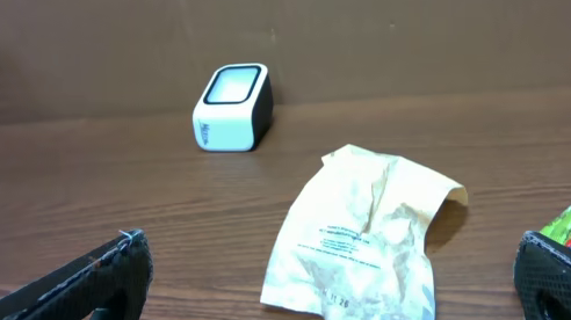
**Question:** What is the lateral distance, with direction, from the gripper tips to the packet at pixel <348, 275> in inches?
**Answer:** right by 0.5 in

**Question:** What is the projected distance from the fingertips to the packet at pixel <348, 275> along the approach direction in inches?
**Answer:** 4.9 in

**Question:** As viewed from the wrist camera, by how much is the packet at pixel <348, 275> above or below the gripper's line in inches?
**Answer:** down by 5.7 in

